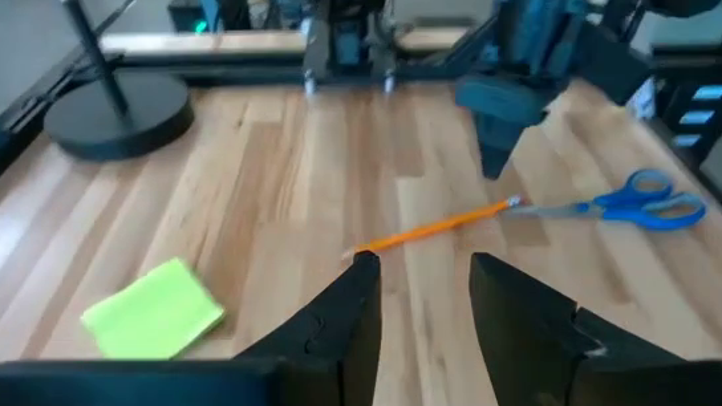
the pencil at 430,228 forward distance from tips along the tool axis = 10 inches.
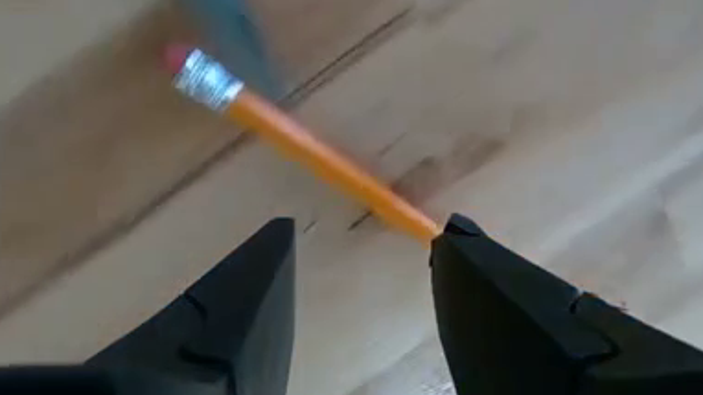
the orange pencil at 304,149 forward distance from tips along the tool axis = 2 inches.
